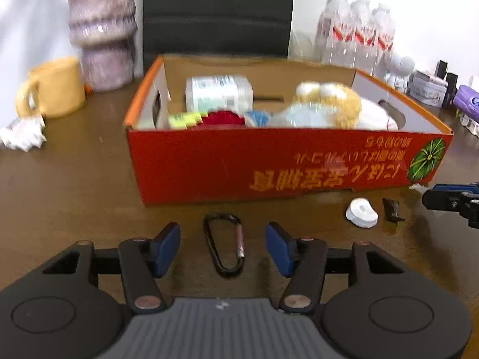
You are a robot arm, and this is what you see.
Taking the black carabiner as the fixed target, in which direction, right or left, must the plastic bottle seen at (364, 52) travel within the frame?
Left.

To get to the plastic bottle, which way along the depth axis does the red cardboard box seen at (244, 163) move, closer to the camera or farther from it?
Farther.

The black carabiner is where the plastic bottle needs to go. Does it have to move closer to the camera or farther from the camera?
Closer.

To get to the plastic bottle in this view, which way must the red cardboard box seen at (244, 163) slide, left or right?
Right.

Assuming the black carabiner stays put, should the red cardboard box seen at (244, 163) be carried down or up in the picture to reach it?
Down.

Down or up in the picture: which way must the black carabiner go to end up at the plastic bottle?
Up.

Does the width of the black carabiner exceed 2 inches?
No.

